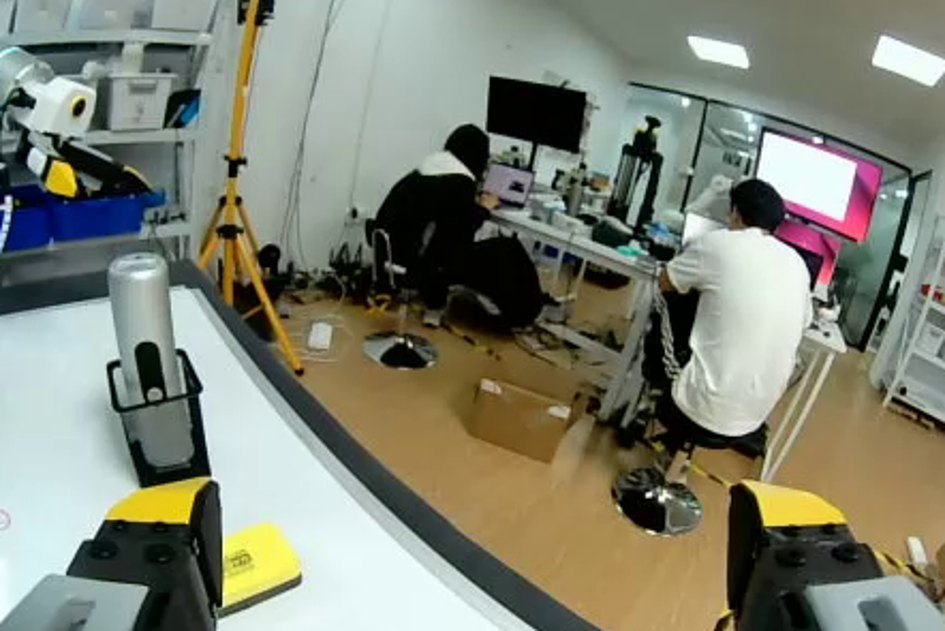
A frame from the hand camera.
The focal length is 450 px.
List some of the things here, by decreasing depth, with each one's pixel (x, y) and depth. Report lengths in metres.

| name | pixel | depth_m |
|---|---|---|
| black monitor | [550, 116] | 2.365 |
| cardboard box | [529, 411] | 1.567 |
| pink display screen | [832, 189] | 1.452 |
| black stool | [659, 501] | 1.433 |
| white storage bin | [137, 101] | 1.323 |
| black holder | [180, 418] | 0.293 |
| yellow whiteboard eraser | [259, 563] | 0.246 |

